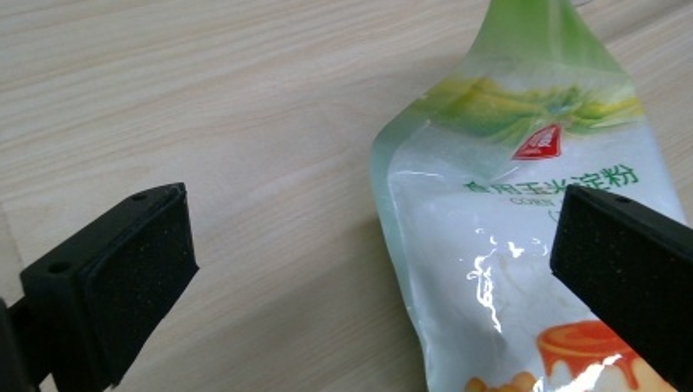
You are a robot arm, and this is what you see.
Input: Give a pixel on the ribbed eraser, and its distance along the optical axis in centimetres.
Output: No ribbed eraser in view, so I can't say.
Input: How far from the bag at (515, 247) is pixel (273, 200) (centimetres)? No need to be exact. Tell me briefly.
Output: Roughly 10 centimetres in a straight line.
